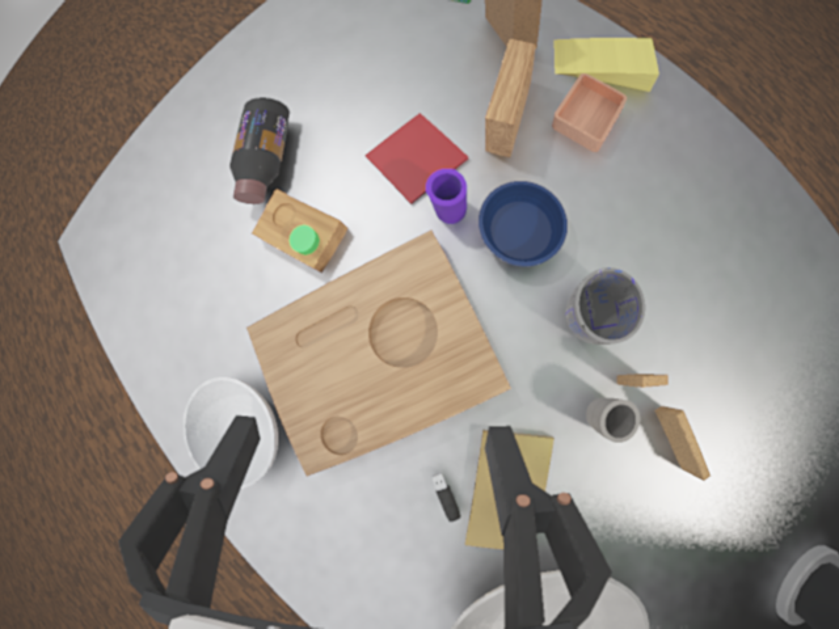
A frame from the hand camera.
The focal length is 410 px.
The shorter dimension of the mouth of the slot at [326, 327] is 1.4 centimeters.
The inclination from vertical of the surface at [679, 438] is 1°.
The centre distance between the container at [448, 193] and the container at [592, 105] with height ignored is 16.2 centimeters.
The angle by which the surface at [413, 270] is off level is 0°.
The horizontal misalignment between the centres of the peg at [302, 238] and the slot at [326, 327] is 7.5 centimeters.
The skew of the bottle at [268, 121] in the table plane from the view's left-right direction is 87°.
